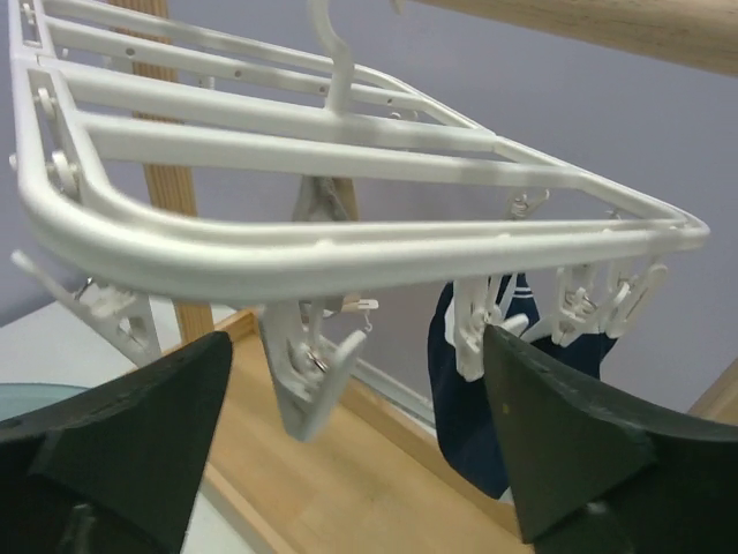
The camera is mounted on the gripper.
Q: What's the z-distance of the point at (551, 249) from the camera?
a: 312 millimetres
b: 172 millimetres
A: b
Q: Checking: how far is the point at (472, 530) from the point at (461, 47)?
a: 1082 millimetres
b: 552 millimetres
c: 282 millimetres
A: b
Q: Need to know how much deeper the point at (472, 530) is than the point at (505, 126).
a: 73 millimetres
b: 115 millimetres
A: a
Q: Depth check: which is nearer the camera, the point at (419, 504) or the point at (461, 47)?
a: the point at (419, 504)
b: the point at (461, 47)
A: b
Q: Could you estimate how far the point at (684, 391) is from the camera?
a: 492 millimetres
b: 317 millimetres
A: a
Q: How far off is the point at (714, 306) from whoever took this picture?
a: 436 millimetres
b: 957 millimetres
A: a
